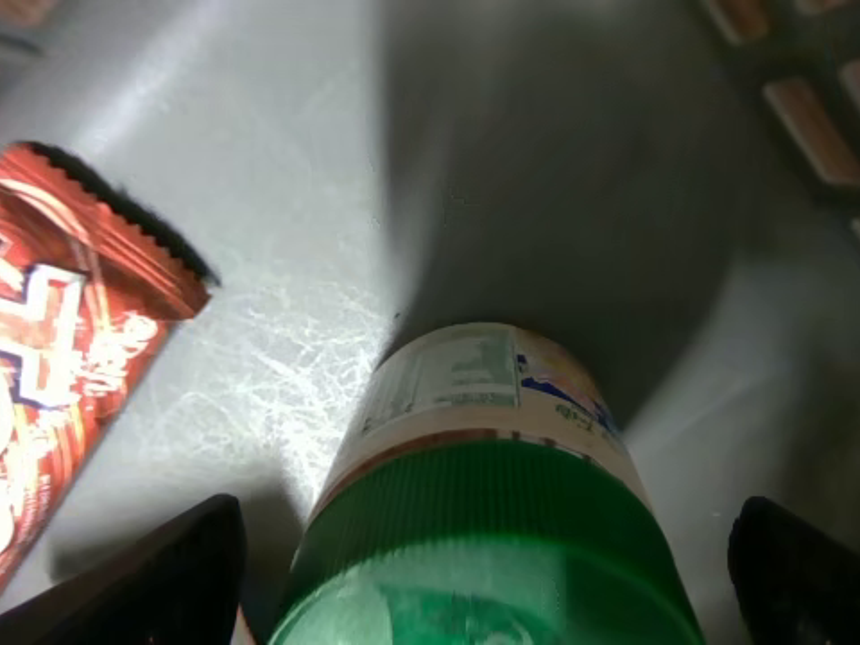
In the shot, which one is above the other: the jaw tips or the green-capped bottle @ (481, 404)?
the green-capped bottle @ (481, 404)
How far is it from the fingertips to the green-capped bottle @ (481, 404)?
2.0 centimeters
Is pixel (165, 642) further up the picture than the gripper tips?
no
